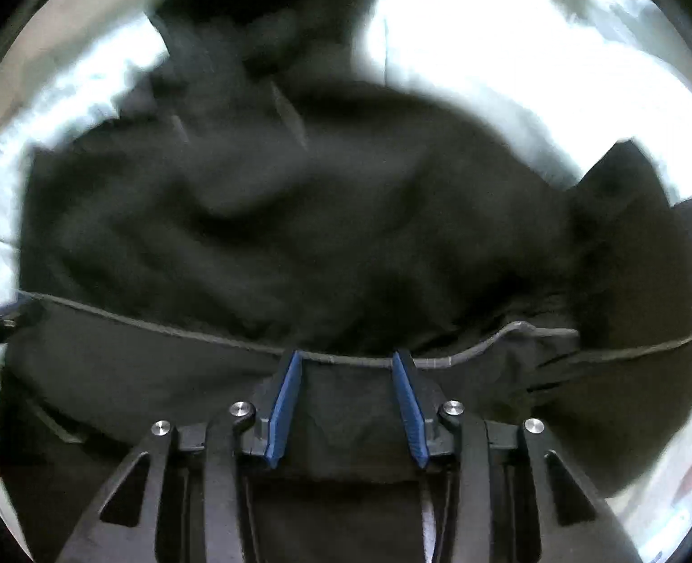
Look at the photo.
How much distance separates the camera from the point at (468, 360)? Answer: Somewhere near 13.0 cm.
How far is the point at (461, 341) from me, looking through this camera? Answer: About 13.3 cm from the camera.
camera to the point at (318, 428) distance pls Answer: The camera is 10.6 cm from the point at (318, 428).
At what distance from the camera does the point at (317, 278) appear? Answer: The point at (317, 278) sits about 12.9 cm away.
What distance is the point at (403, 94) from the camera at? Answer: Somewhere near 14.2 cm.
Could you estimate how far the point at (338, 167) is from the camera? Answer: It's 12.9 cm away.
